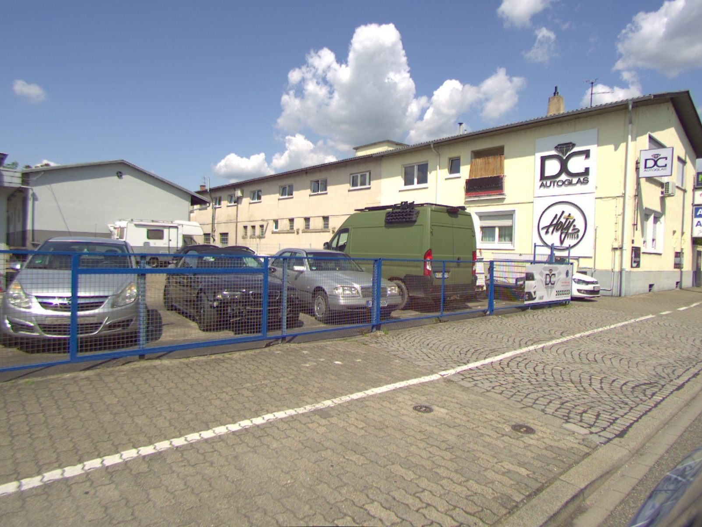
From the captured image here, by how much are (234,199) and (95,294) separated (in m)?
42.2

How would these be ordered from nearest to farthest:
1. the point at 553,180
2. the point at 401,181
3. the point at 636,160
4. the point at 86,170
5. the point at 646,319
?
the point at 646,319, the point at 636,160, the point at 553,180, the point at 401,181, the point at 86,170

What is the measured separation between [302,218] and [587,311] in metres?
23.5

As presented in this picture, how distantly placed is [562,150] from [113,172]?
2846 centimetres

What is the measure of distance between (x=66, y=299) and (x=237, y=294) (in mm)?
2824

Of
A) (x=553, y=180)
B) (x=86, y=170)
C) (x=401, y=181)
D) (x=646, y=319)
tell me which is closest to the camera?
(x=646, y=319)

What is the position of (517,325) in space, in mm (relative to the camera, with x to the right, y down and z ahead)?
(3349, 1199, 8982)

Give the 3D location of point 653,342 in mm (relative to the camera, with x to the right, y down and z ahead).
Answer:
(5289, 1334, 7891)

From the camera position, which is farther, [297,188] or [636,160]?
[297,188]

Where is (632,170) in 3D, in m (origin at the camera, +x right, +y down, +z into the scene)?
(10.77, -3.44, 17.17)

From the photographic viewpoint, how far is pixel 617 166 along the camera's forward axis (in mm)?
17576

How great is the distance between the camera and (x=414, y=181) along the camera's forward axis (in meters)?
25.2

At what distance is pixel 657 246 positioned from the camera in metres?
20.2

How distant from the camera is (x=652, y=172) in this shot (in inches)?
665

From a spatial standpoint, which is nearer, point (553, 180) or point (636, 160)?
point (636, 160)

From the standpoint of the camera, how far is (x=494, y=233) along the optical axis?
21.9 meters

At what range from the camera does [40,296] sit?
16.6 ft

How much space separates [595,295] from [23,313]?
16.2 meters

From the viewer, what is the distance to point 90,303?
207 inches

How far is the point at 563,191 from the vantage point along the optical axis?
19.0 meters

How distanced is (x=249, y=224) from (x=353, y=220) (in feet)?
90.9

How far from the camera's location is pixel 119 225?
2522 cm
